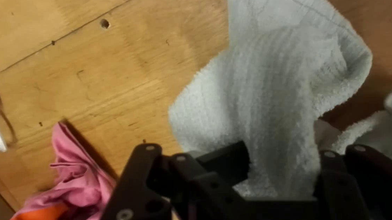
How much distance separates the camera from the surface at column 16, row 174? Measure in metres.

0.392 metres

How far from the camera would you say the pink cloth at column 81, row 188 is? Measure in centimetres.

31.9 centimetres

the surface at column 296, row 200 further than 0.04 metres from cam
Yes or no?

yes

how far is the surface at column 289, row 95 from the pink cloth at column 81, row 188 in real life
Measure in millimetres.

277 millimetres

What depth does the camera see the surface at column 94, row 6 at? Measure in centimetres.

25.7 centimetres

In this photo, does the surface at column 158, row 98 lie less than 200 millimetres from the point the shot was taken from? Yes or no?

no

